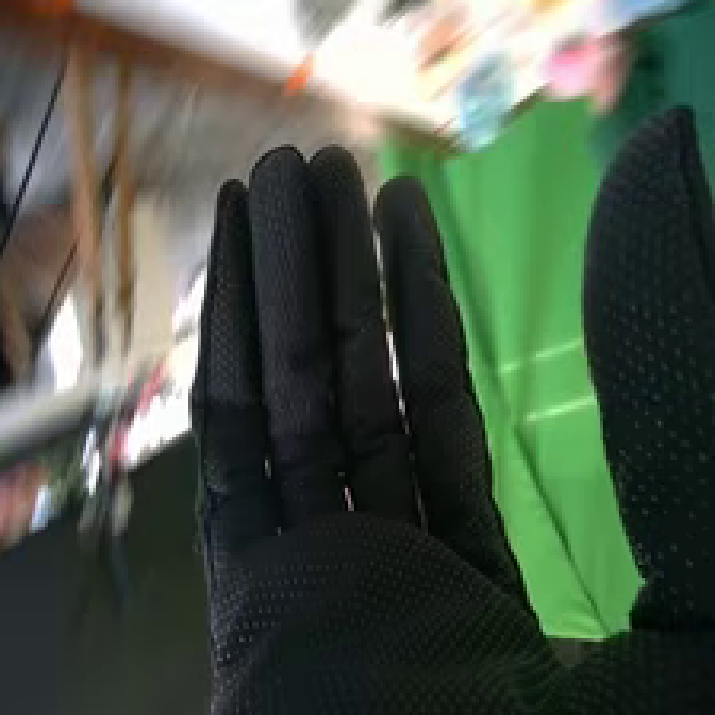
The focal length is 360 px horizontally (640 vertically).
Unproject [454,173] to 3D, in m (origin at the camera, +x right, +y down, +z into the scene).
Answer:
(0.361, -0.393, 1.386)

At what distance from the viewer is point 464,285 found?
1.41 meters

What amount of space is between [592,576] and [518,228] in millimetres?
766

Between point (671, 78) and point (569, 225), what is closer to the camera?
point (671, 78)

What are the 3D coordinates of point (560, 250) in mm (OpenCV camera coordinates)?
(690, -204, 1242)

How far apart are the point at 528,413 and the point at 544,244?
355 mm

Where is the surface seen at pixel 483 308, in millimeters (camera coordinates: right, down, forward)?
(472, -102, 1387)

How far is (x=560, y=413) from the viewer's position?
4.276ft

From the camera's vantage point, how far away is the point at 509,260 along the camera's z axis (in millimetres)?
1325

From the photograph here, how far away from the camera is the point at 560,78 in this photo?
0.31m

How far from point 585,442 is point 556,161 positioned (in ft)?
1.85

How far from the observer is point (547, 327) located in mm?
1290

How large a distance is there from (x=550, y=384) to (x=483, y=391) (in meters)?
0.24

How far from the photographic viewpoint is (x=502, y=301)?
1.35 m

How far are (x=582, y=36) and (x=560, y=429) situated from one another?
118.9cm

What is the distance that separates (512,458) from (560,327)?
12.99 inches

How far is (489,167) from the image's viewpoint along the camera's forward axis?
52.13 inches

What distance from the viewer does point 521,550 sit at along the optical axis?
1.43 meters

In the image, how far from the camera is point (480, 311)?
1.39m

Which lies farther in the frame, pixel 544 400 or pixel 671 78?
pixel 544 400
